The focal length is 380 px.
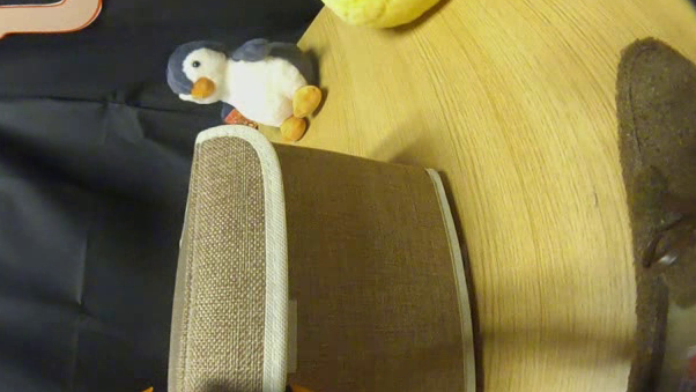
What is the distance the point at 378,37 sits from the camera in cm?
41.4

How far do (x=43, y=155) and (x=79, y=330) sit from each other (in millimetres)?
545

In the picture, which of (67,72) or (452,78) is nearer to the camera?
(452,78)

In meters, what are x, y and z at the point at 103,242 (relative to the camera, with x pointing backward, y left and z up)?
(-0.775, 0.587, -0.122)

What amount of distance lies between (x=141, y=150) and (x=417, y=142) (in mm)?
800

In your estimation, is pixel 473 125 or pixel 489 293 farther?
pixel 473 125

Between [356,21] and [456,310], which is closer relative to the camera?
[456,310]

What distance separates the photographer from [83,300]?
70.2 centimetres

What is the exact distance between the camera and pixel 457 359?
222 mm

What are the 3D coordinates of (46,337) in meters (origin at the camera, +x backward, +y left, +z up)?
(-0.617, 0.680, -0.378)

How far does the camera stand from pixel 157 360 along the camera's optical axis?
74.8cm

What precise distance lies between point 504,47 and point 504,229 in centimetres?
15.7

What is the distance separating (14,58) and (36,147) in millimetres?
295

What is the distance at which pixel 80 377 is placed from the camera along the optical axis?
625 mm

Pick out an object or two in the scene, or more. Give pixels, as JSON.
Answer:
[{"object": "wooden table", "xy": [543, 153]}, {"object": "box", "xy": [369, 290]}]

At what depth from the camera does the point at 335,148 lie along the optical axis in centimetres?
47.7

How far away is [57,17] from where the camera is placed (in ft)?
1.769

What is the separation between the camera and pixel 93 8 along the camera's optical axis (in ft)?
1.805
